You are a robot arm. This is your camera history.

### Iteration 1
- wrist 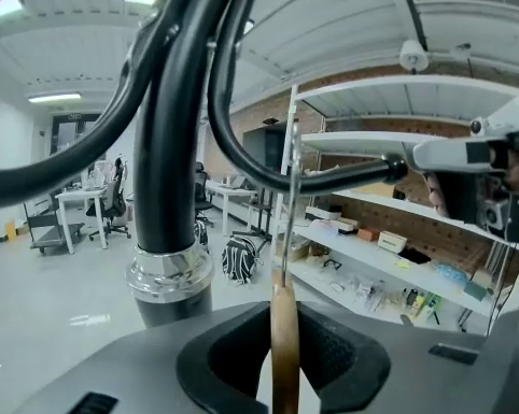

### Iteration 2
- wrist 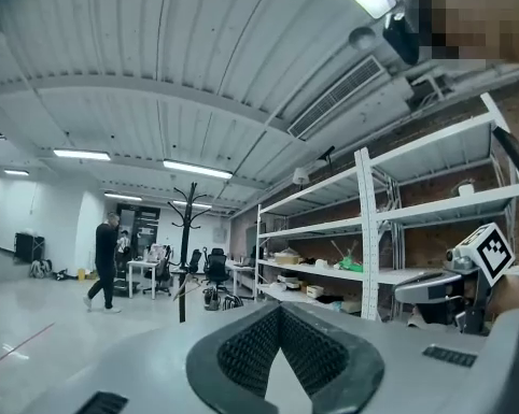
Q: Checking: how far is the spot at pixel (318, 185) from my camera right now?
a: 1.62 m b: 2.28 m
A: a
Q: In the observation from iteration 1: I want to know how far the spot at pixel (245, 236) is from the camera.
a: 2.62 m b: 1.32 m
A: a
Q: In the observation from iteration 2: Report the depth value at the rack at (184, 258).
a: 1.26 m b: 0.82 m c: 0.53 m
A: a
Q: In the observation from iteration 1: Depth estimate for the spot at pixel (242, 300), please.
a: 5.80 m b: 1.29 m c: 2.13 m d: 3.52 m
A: b
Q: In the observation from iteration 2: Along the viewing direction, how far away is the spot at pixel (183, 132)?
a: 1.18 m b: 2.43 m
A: b
